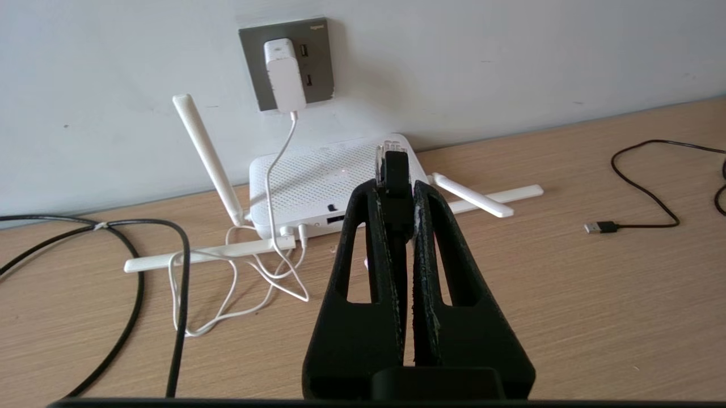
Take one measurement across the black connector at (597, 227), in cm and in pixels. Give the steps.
Real span ≈ 3.3 cm
Edge pixels: (585, 228), (618, 226)
Span in the image = √((618 − 585)² + (228 − 226)²) = 33 px
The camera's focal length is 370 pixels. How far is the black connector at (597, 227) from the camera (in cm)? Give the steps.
Depth = focal length × real span ÷ span in the image = 370 × 3.3 ÷ 33 = 37.0 cm
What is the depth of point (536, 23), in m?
0.412
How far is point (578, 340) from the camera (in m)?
0.309
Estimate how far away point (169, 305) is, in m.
0.359
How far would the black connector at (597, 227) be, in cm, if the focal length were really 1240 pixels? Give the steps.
Depth = focal length × real span ÷ span in the image = 1240 × 3.3 ÷ 33 = 124.0 cm
